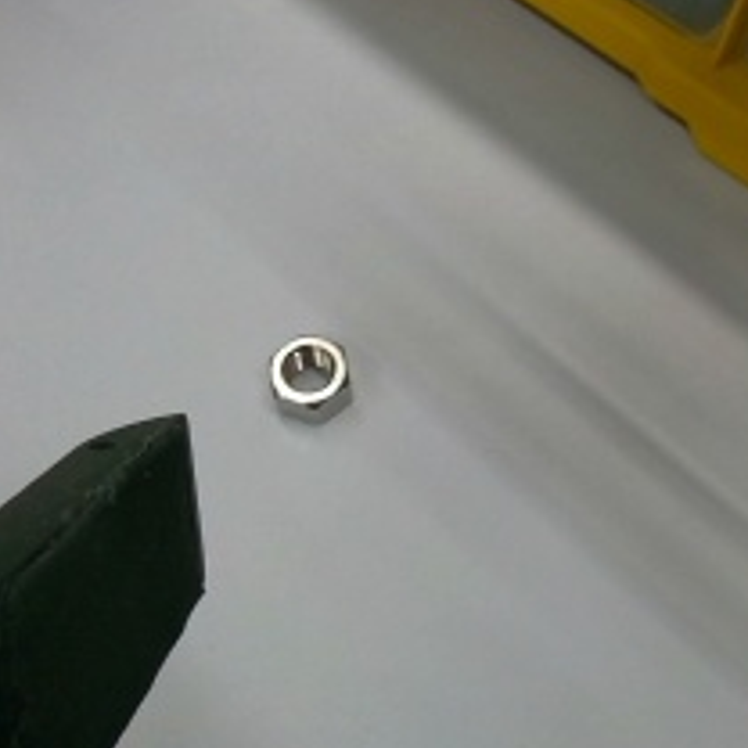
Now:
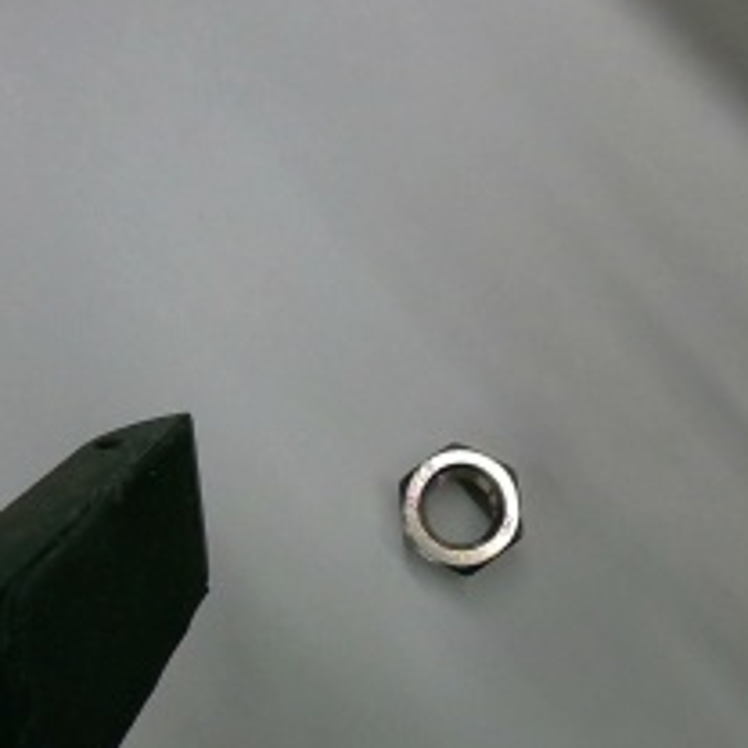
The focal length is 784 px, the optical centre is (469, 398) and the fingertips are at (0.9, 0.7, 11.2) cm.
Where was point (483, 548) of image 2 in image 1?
[325, 391]
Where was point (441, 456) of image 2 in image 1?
[293, 342]
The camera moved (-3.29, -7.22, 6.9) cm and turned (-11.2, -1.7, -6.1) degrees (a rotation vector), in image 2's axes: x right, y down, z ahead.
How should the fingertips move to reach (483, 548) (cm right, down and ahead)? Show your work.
Match in image 1: (325, 391)
Lens distortion: small
Without the rotation = (325, 391) rotated by (11.2, 1.7, 6.1) degrees = (356, 222)
Disparity in y = 222 - 548 = -326 px
Pixels from centre = 222 - 398 = -176 px
Depth = (focal length * move down - pixels from centre * move ahead) / disparity = (784 * (-7.22) - (-176) * 6.9) / (-326) = (-5660.48 - (-1214.4)) / (-326) = -4446.08 / (-326) = 13.6 cm
Right of the camera = (x - centre x) * depth / focal length = (483 - 469) * 13.6 / 784 = 0.2 cm
Down from the camera = (y - centre y) * depth / focal length = (548 - 398) * 13.6 / 784 = 2.6 cm
Offset = (right, down, depth) - fingertips = (0.2, 2.6, 13.6) - (0.9, 0.7, 11.2) = (-0.7, 1.9, 2.4) cm
Between the fingers? no
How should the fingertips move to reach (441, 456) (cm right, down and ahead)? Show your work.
Match in image 1: (293, 342)
Lens distortion: small
Without the rotation = (293, 342) rotated by (11.2, 1.7, 6.1) degrees = (327, 167)
Disparity in y = 167 - 456 = -289 px
Pixels from centre = 167 - 398 = -231 px
Depth = (focal length * move down - pixels from centre * move ahead) / disparity = (784 * (-7.22) - (-231) * 6.9) / (-289) = (-5660.48 - (-1593.9)) / (-289) = -4066.58 / (-289) = 14.1 cm
Right of the camera = (x - centre x) * depth / focal length = (441 - 469) * 14.1 / 784 = -0.5 cm
Down from the camera = (y - centre y) * depth / focal length = (456 - 398) * 14.1 / 784 = 1.0 cm
Offset = (right, down, depth) - fingertips = (-0.5, 1.0, 14.1) - (0.9, 0.7, 11.2) = (-1.4, 0.3, 2.9) cm
Between the fingers? no
